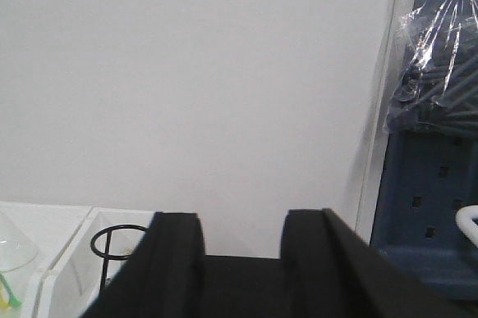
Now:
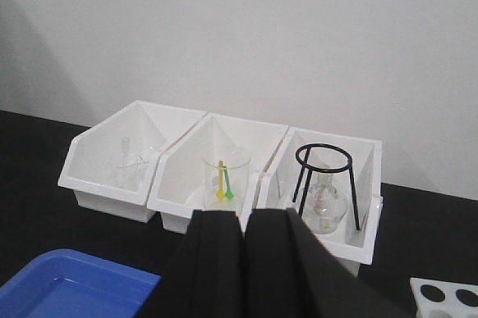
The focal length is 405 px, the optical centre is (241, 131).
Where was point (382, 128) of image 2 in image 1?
[195, 198]
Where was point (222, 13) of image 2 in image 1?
[6, 85]
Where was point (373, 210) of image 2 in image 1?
hidden
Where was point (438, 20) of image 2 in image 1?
[232, 92]
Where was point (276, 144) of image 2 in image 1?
[72, 232]
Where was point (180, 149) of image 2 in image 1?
out of view
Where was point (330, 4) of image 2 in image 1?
[129, 76]
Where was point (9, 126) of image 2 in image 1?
out of view
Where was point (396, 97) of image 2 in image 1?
[204, 166]
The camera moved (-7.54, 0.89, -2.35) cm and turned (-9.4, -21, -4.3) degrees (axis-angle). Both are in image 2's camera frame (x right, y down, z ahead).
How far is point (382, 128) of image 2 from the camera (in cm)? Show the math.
In image 1: (195, 198)
Lens distortion: small
Without the rotation = (195, 198) rotated by (9.4, 21, 4.3) degrees = (343, 133)
Shift in x = 343 - 382 = -39 px
Pixels from centre = 343 - 241 = 102 px
Depth = (focal length * move right - pixels from centre * move ahead) / shift = (405 * (-7.54) - 102 * (-2.35)) / (-39) = (-3053.7 - (-239.7)) / (-39) = -2814 / (-39) = 72.2 cm
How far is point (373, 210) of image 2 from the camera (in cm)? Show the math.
In image 1: hidden, so can't triangulate
Depth ~ 51.6 cm
